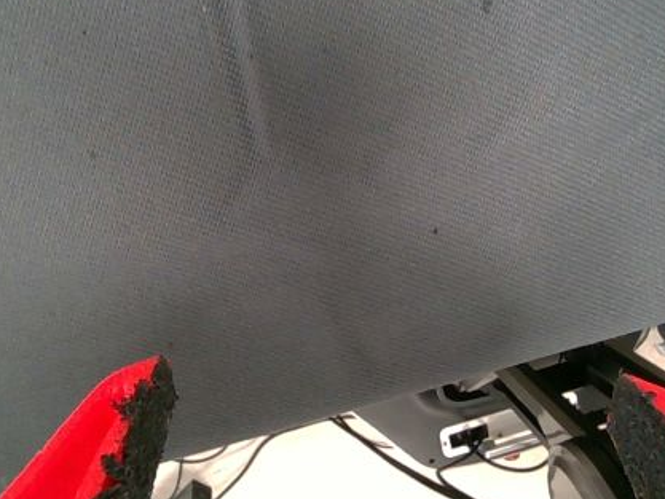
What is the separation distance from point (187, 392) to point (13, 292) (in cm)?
4.1

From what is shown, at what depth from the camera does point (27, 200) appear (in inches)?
4.50

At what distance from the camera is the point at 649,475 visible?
0.09 meters

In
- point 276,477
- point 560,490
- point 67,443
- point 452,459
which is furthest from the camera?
point 276,477

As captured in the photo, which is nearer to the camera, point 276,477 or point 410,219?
point 410,219

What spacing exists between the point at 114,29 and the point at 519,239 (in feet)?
0.30

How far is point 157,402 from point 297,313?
1.70 inches

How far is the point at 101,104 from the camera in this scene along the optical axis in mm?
109

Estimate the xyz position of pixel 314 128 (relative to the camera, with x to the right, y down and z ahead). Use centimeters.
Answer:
(-0.3, -2.3, 11.7)

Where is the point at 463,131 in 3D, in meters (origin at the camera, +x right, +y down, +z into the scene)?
(0.026, -0.023, 0.122)

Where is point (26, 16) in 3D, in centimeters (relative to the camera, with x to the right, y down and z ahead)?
(-5.1, -3.8, 10.1)

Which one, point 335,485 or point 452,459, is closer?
point 452,459

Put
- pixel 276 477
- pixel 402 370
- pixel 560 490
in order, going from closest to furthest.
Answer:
pixel 402 370
pixel 560 490
pixel 276 477

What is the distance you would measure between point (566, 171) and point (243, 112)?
2.68 inches

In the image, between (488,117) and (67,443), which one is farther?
(488,117)

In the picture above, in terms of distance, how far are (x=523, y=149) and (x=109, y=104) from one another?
0.264 ft

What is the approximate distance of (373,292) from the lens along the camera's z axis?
0.13 metres

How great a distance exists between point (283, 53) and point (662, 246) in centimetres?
9.6

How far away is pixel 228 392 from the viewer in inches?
5.46

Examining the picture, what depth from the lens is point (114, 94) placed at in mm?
109

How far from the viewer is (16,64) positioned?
104 millimetres

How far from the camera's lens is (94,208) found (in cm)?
11.7

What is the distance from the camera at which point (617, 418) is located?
0.10 m
